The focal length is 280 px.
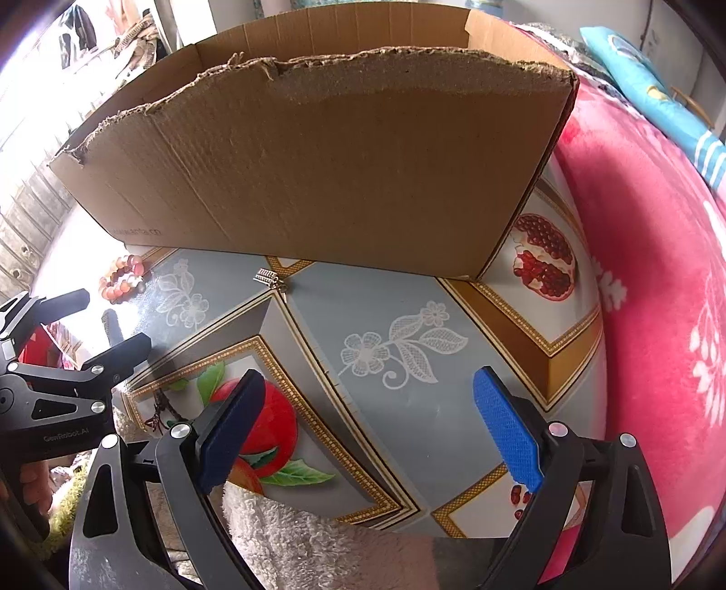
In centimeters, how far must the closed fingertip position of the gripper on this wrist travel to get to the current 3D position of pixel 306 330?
4.0

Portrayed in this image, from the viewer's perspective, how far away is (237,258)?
157 mm

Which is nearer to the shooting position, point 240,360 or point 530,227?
point 240,360

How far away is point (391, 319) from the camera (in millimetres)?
137

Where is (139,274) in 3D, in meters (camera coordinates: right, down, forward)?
(-0.173, -0.018, 0.154)

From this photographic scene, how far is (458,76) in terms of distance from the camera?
50mm

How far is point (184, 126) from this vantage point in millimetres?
70

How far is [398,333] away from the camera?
0.133 meters

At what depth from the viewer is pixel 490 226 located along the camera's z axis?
3.96 inches

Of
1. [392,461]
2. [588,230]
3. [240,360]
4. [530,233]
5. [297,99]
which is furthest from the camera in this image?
[588,230]

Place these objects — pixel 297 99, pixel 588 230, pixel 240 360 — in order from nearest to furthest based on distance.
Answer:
1. pixel 297 99
2. pixel 240 360
3. pixel 588 230

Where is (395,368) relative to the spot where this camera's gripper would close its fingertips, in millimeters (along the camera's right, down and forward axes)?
(10, -4, -3)

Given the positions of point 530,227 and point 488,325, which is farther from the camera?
point 530,227

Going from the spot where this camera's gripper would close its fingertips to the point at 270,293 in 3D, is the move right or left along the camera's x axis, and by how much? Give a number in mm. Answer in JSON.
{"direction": "left", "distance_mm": 56}

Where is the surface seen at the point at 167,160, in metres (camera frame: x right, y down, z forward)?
(-0.088, -0.059, 0.085)

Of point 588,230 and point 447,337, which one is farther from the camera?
point 588,230

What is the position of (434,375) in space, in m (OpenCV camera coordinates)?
(0.029, 0.036, 0.123)

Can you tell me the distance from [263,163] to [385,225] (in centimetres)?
5.5

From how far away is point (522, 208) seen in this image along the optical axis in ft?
0.288

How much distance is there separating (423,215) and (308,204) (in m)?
0.046

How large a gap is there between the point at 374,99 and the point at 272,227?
8.5cm

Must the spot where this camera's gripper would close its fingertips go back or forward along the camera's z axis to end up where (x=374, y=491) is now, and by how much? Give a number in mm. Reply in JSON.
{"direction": "back", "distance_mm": 28}

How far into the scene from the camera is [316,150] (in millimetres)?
81

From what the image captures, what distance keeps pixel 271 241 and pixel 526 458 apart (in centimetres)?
14.6

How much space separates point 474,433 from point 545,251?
0.115m

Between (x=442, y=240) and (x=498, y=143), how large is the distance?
0.054 m

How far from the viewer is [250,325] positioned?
13.8 centimetres
